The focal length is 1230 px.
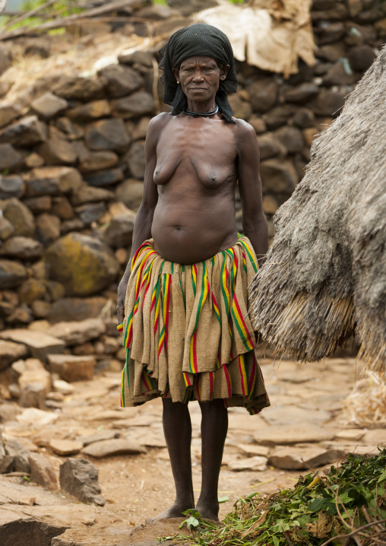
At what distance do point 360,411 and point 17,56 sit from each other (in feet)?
23.4

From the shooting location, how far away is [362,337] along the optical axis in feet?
11.9

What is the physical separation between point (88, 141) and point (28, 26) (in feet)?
4.50

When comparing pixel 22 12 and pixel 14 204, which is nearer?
pixel 14 204

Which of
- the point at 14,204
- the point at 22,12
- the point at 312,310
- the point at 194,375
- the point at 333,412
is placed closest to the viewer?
the point at 312,310

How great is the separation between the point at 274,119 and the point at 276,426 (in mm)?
6283

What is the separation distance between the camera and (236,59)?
46.6 ft

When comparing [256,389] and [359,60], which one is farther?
[359,60]

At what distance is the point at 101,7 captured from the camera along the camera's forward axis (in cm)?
1545

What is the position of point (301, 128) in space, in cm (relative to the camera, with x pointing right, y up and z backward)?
(131, 175, -1495)

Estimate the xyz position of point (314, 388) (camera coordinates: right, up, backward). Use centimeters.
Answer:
(111, -105, -1126)

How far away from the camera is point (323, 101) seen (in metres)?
14.7

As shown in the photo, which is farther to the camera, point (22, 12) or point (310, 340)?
point (22, 12)

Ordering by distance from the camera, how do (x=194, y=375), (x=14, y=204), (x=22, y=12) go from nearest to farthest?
(x=194, y=375), (x=14, y=204), (x=22, y=12)

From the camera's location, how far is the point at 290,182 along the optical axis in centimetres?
1453

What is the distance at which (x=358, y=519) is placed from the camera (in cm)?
411

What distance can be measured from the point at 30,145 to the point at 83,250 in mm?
1224

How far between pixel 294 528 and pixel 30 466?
3.12 m

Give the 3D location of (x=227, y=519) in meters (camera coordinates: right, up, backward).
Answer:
(0.14, -0.96, -4.82)

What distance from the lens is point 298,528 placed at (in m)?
4.29

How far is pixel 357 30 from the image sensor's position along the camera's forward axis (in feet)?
48.2

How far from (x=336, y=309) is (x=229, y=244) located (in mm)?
1313

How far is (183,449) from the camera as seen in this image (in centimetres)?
528
